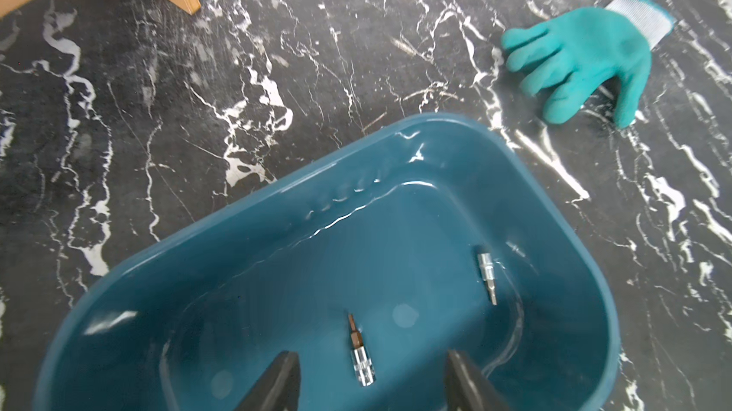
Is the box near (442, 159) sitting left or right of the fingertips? I'd say right.
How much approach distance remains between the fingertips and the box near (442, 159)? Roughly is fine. Approx. 5 in.
